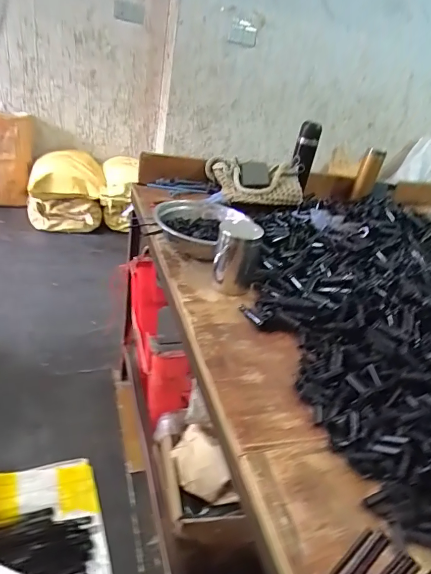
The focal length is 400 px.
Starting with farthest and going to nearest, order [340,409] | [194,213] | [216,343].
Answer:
[194,213]
[216,343]
[340,409]

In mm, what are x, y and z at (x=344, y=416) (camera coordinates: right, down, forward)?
(163, 163, 507)

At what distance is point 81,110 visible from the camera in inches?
97.44

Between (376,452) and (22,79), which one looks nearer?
(376,452)

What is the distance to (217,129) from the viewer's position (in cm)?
251.1

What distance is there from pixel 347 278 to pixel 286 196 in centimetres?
40.2

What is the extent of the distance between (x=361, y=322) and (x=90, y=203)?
193.2 centimetres

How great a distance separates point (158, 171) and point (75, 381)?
2.641 feet

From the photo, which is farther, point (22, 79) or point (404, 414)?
point (22, 79)

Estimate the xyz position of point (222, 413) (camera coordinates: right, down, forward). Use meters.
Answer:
(0.009, 0.159, 0.506)

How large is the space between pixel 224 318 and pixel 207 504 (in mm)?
528

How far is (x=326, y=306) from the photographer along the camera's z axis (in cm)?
68.0

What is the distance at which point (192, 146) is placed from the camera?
256.9 cm

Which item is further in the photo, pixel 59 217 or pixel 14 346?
pixel 59 217

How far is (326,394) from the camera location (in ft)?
1.789

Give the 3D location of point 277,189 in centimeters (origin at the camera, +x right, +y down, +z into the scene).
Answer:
(16.6, -26.0, 107.5)

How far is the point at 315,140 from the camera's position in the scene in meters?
1.159

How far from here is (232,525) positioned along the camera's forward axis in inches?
35.60

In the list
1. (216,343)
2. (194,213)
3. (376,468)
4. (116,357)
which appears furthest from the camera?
(116,357)

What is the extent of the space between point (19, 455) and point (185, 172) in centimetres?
96.9

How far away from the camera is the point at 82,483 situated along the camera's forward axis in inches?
44.18

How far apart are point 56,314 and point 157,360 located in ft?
3.140

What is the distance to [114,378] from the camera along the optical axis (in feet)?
4.758
